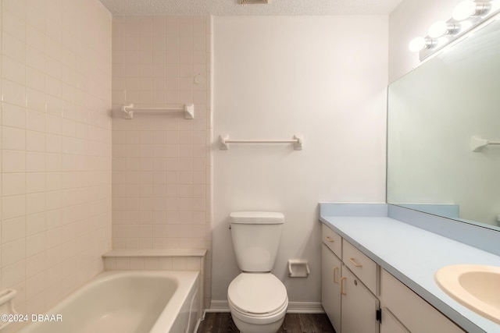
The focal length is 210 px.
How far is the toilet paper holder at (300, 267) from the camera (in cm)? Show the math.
Endpoints: (287, 268), (309, 268)
True size ≈ 18.0 cm
Size in pixels = 309 - 287 = 22 px
Depth = focal length · true size / size in pixels = 210 · 18.0 / 22 = 171.8 cm
